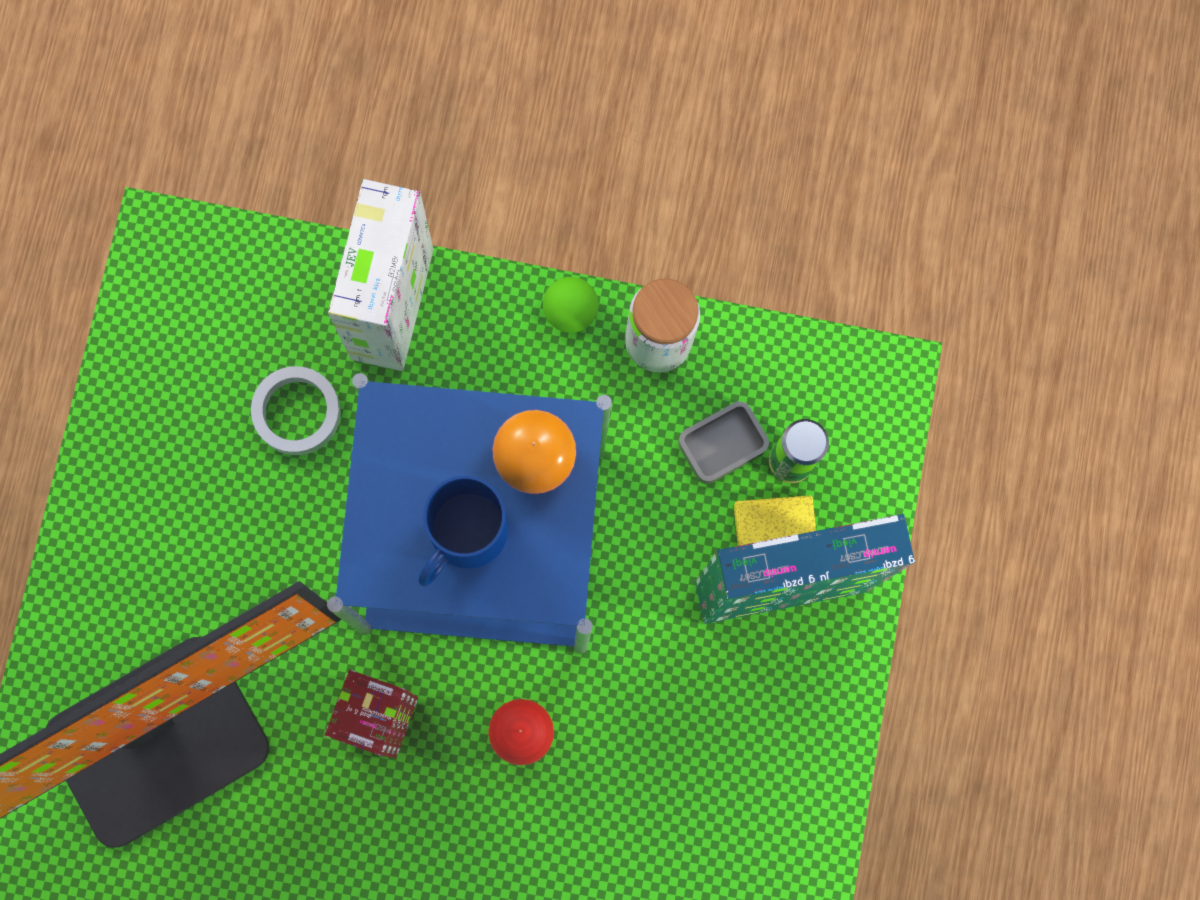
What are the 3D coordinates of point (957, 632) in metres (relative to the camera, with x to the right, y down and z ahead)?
(0.568, 0.290, 2.884)

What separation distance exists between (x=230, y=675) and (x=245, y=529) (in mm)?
274

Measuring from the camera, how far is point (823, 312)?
9.755ft

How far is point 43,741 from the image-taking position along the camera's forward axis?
1651 millimetres

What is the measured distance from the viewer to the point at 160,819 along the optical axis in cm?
206.8

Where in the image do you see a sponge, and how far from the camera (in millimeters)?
(773, 518), 2131 millimeters

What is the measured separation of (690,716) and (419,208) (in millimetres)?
661

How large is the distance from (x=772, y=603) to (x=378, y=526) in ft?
1.512

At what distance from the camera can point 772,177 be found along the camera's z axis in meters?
3.013

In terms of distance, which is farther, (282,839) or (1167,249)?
(1167,249)

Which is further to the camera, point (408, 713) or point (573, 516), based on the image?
point (408, 713)

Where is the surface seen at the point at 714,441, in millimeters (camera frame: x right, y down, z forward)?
(137, -10, 2169)

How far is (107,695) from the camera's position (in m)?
1.649

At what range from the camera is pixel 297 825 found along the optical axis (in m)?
2.080

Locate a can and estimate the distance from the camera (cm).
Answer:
(798,450), 203.6 cm

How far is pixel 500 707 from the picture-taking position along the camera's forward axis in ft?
6.782

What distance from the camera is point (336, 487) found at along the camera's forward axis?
2.151m

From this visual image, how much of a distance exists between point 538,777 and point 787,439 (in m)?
0.484

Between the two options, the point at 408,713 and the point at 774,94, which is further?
the point at 774,94
